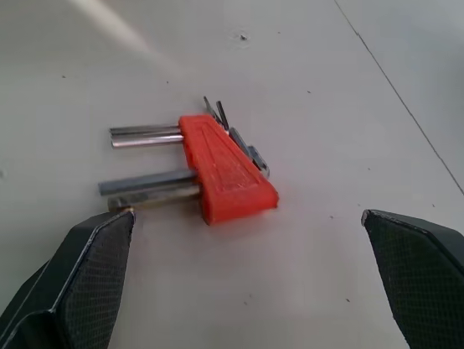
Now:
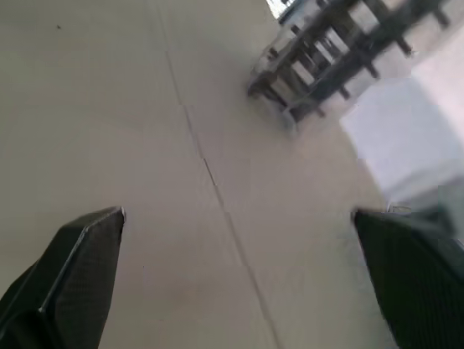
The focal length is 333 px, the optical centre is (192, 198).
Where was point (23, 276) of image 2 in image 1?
on the gripper
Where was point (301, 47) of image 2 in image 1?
out of view
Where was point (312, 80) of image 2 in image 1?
out of view
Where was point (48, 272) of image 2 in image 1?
on the gripper
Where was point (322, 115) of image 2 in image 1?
out of view
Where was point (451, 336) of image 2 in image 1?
on the gripper
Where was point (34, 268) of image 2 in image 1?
on the gripper
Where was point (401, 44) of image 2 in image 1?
out of view
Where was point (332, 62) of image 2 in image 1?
out of view
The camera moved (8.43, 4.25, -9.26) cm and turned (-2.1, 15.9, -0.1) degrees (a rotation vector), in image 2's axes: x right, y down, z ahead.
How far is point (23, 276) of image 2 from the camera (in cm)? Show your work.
In image 1: it moves with the camera, so can't triangulate
Estimated depth ≈ 6.4 cm
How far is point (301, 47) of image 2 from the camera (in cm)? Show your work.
In image 1: out of view, so can't triangulate
Estimated depth ≈ 41.3 cm
